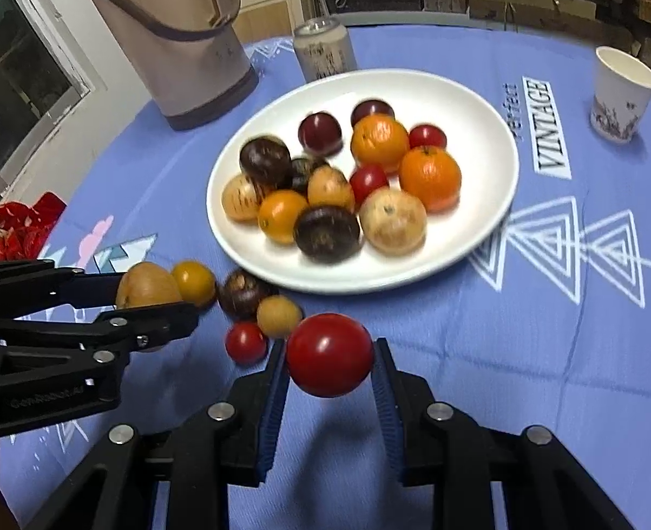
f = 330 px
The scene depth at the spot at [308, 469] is 17.2 centimetres.
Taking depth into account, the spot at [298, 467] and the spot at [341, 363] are 11.7 centimetres apart.
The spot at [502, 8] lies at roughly 75.6 centimetres from the camera.
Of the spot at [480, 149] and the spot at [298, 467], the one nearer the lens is the spot at [298, 467].
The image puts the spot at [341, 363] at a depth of 10.3 centimetres.
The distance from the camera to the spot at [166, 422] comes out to 20.9 centimetres.
